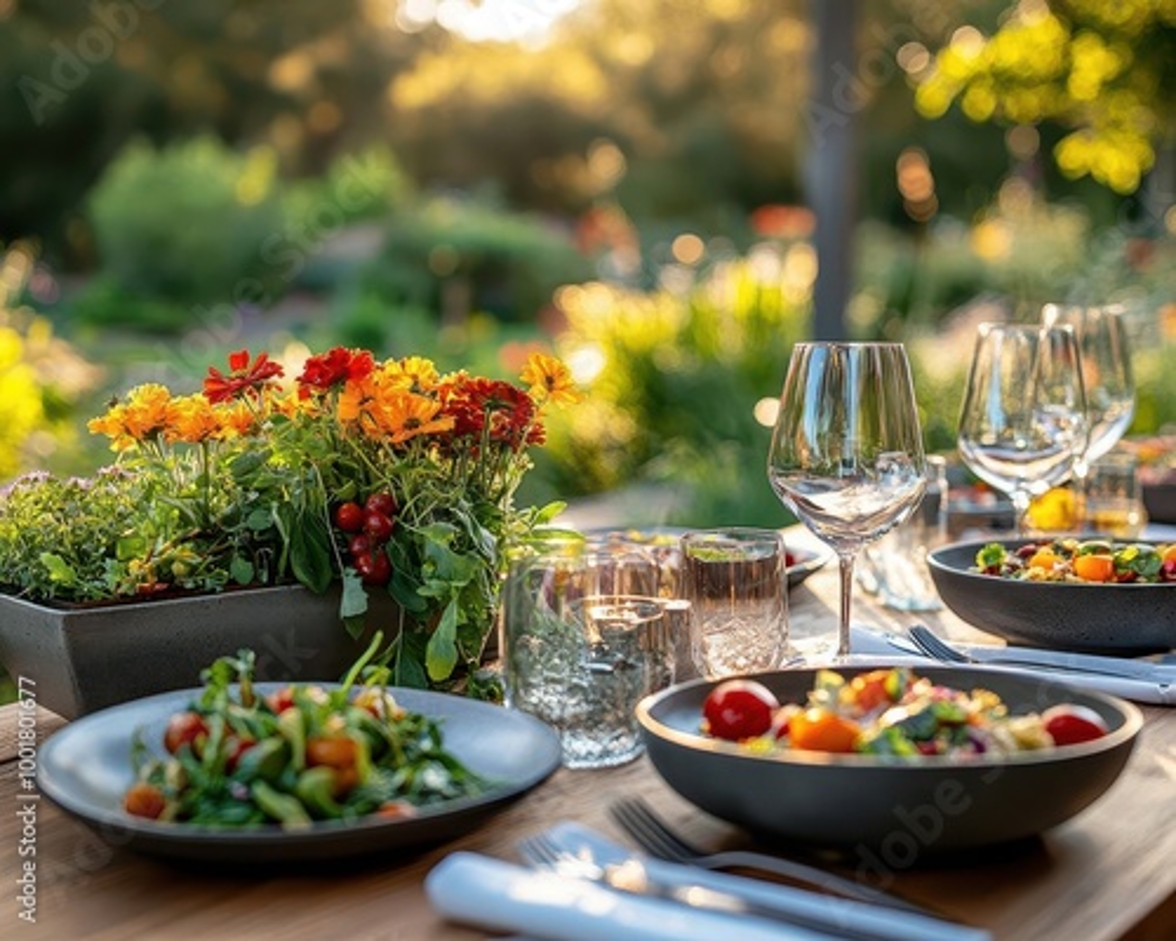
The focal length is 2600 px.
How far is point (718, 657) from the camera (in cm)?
146.7
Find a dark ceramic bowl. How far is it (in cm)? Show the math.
Position in the image: (887, 786)
Endpoints: (657, 768), (1118, 772)
Span in the image = sqrt((1118 - 657)^2 + (772 - 768)^2) = 461 px
Physical span ≈ 20.6 cm
Distance from the camera = focal length * physical span / span in the image = 2600 * 20.6 / 461 = 116.2 cm
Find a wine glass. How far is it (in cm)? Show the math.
Position in the image: (847, 448)
Endpoints: (845, 655), (847, 344)
Span in the image = sqrt((847 - 845)^2 + (655 - 344)^2) = 311 px
Physical span ≈ 17.2 cm
Distance from the camera = focal length * physical span / span in the image = 2600 * 17.2 / 311 = 143.8 cm
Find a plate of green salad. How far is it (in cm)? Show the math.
Position in the image: (292, 770)
Endpoints: (38, 775), (556, 761)
Span in the image = sqrt((556 - 38)^2 + (775 - 761)^2) = 518 px
Physical span ≈ 23.8 cm
Distance from the camera = focal length * physical span / span in the image = 2600 * 23.8 / 518 = 119.5 cm
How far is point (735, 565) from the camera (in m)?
1.436
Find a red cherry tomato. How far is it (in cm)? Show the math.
Position in the image: (739, 709)
Endpoints: (704, 716), (779, 704)
Span in the image = sqrt((779 - 704)^2 + (716 - 704)^2) = 76 px
Physical span ≈ 3.7 cm
Distance from the camera = focal length * physical span / span in the image = 2600 * 3.7 / 76 = 126.6 cm
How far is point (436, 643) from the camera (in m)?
1.435
